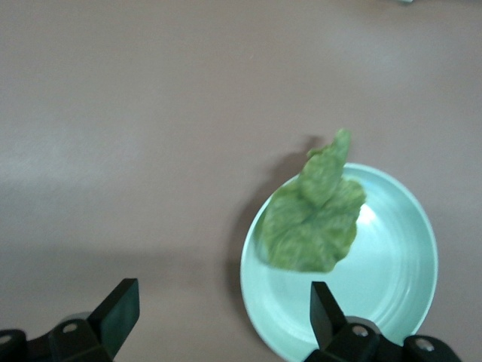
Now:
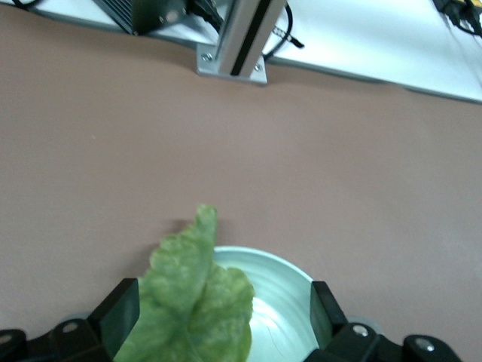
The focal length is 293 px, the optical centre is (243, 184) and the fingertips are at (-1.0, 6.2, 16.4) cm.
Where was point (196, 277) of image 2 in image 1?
[331, 184]
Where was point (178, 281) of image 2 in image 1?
[319, 185]
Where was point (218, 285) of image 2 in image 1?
[340, 191]
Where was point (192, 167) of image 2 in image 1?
[329, 90]
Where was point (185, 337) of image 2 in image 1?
[312, 221]
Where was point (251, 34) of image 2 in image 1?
out of view
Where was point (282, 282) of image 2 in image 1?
[388, 196]
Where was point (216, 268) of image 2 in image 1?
[340, 179]
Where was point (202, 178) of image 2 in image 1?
[336, 101]
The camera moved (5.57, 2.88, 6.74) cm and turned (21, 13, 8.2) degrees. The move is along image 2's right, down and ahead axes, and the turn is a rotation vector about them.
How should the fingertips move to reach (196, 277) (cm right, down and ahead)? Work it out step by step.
Same point in image 1: (331, 184)
Lens distortion: small
Corrected for the turn = (331, 184) rotated by (-21, -13, -8.2) degrees = (272, 286)
Shift in x = 272 − 196 = 76 px
Pixels from centre = 272 − 243 = 29 px
Depth = (focal length × move right − pixels from centre × move ahead) ÷ shift = (293 × 5.57 − 29 × 6.74) ÷ 76 = (1632.01 − 195.46) ÷ 76 = 1436.55 ÷ 76 = 18.9 cm
Right of the camera = (x − centre x) × depth ÷ focal length = (196 − 243) × 18.9 ÷ 293 = -3.0 cm
Down from the camera = (y − centre y) × depth ÷ focal length = (277 − 184) × 18.9 ÷ 293 = 6.0 cm
From the fingertips = (right, down, depth) − fingertips = (-3.0, 6.0, 18.9) − (-1.0, 6.2, 16.4) = (-2.0, -0.2, 2.5) cm
Would the fingertips close on that exact spot? no
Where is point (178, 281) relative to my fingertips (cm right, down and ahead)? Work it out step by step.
Same point in image 1: (319, 185)
Lens distortion: small
Corrected for the turn = (319, 185) rotated by (-21, -13, -8.2) degrees = (260, 289)
Shift in x = 260 − 178 = 82 px
Pixels from centre = 260 − 243 = 17 px
Depth = (focal length × move right − pixels from centre × move ahead) ÷ shift = (293 × 5.57 − 17 × 6.74) ÷ 82 = (1632.01 − 114.58) ÷ 82 = 1517.43 ÷ 82 = 18.5 cm
Right of the camera = (x − centre x) × depth ÷ focal length = (178 − 243) × 18.5 ÷ 293 = -4.1 cm
Down from the camera = (y − centre y) × depth ÷ focal length = (281 − 184) × 18.5 ÷ 293 = 6.1 cm
From the fingertips = (right, down, depth) − fingertips = (-4.1, 6.1, 18.5) − (-1.0, 6.2, 16.4) = (-3.1, -0.1, 2.1) cm
Would the fingertips close on that exact spot? no
